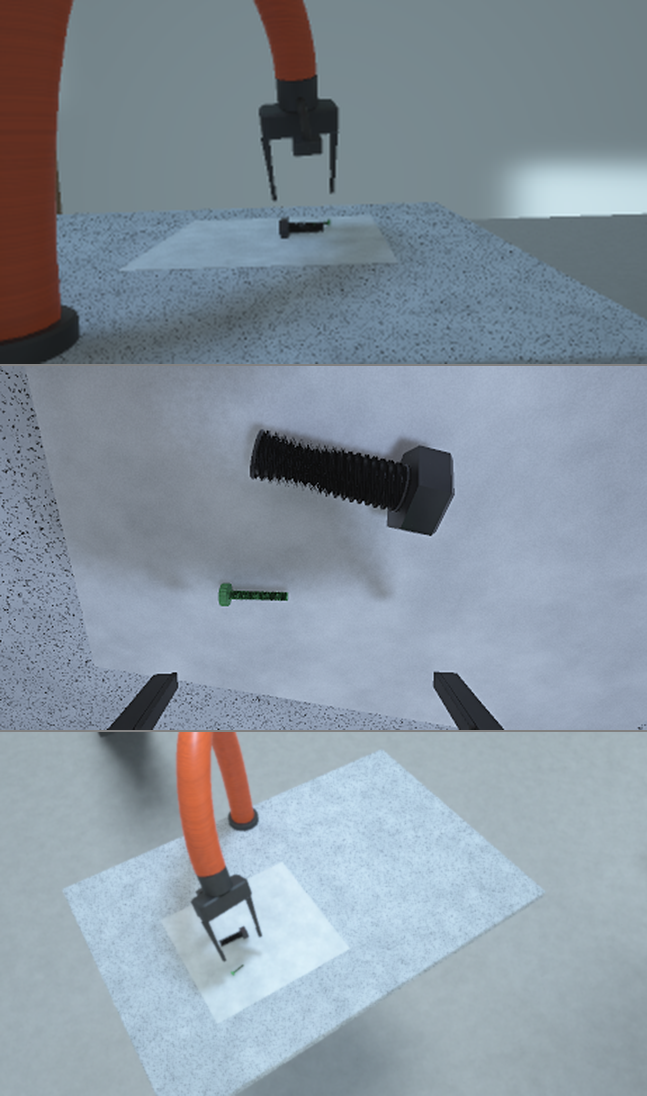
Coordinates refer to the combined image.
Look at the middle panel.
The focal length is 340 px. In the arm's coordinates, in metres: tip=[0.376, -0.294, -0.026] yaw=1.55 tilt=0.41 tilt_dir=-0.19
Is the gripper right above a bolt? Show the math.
Bolt: at (229, 594)
Where the gripper would land: (314, 578)
Offset right in the image ≈ -0.045 m
Offset up in the image ≈ -0.008 m
Image right, in the arm's axes = (cos(yaw), sin(yaw)) = (cos(1.55), sin(1.55)) = (0.021, 1.000)
Image up, in the arm's axes = (-sin(yaw), cos(yaw)) = (-1.000, 0.021)
Move = offset right * image right + offset up * image up = -0.045 * (0.021, 1.000) + (-0.008) * (-1.000, 0.021) = (0.007, -0.045) m
Goal = tip + move = (0.376, -0.294) + (0.007, -0.045) = (0.383, -0.339) m
Distance to move = sqrt(0.007^2 + (-0.045)^2) = 0.046 m
Lined up (within 0.02 m)? 0.046 >= 0.02, so no
